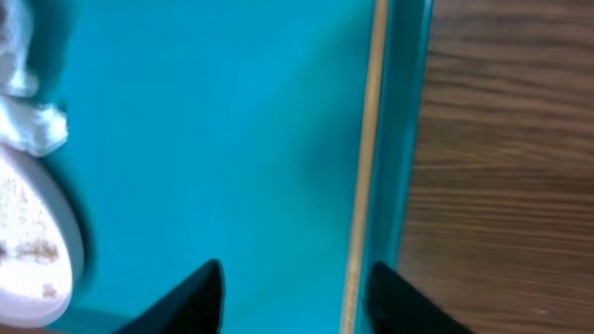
Q1. Estimate depth: the spot at (186,202). [m] Number only.
A1. 0.19

Q2. Where in the image can you see the chopstick?
A2. (368,166)

Q3. What's the camera depth reading for the spot at (374,250) (m)? Number only.
A3. 0.18

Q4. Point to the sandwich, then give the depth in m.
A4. not in frame

